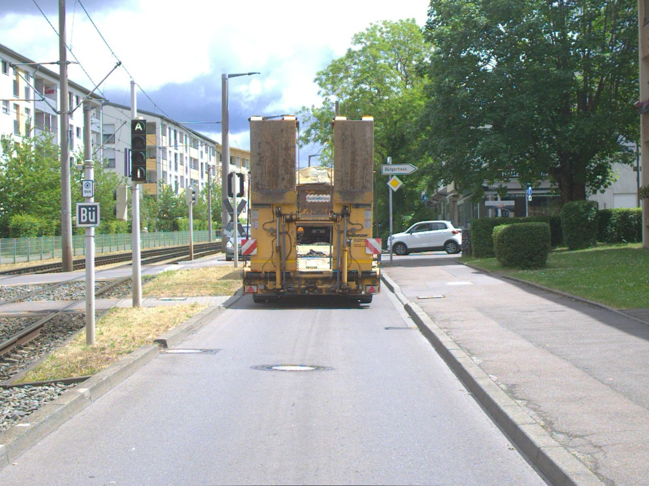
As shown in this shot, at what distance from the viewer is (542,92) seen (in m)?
48.9

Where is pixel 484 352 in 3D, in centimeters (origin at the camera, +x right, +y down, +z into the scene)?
(180, 124, 1572)

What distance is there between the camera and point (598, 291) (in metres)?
24.9

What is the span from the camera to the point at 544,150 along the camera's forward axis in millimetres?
49525

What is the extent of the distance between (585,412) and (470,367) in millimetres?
3633

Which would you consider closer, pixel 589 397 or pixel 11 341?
pixel 589 397

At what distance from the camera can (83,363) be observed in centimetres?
1471

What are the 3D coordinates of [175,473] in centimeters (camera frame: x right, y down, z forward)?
(-92, 142, 858)

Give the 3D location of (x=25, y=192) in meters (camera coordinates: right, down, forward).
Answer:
(-16.33, -2.75, 75.70)

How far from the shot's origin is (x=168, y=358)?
15668 millimetres

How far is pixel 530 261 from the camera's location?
38435 mm

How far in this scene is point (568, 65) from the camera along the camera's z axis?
47.9 metres

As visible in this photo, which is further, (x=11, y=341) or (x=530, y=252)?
(x=530, y=252)

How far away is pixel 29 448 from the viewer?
899 centimetres

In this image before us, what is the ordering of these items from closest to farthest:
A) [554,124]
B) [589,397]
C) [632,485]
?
[632,485]
[589,397]
[554,124]

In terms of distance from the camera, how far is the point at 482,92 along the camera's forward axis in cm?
4845

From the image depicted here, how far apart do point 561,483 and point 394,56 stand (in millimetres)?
65546

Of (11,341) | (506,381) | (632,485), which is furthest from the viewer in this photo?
(11,341)

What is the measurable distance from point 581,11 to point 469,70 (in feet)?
14.2

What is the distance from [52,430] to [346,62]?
218 feet

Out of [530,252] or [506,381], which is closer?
[506,381]

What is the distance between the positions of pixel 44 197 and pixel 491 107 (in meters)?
34.5

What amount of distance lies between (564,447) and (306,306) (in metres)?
17.4
